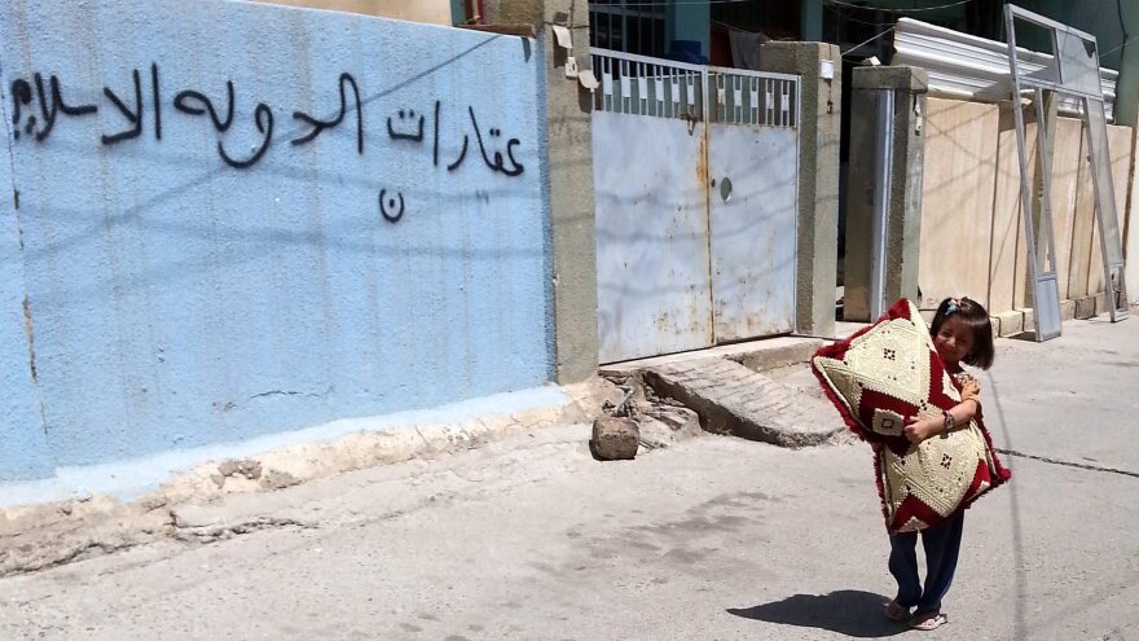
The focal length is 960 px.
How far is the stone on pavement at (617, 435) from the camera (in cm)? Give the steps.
Endpoints: (590, 438), (640, 438)
Real size ≈ 28.8 cm
Apparent size = 640 − 590 = 50 px
Depth = focal length × real size / apparent size = 960 × 28.8 / 50 = 553.0 cm
